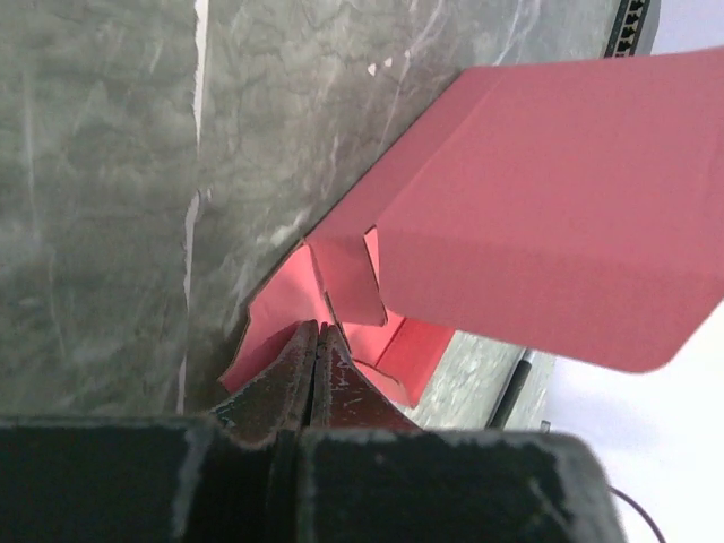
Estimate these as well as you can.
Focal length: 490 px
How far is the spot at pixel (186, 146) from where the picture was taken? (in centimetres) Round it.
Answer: 11 centimetres
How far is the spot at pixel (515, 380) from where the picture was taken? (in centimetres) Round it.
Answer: 43 centimetres
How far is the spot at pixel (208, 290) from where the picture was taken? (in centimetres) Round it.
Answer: 12 centimetres
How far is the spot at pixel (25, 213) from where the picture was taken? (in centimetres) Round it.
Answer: 8 centimetres
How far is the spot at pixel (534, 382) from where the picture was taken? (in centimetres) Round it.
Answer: 55 centimetres
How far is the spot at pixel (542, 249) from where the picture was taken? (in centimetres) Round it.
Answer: 12 centimetres
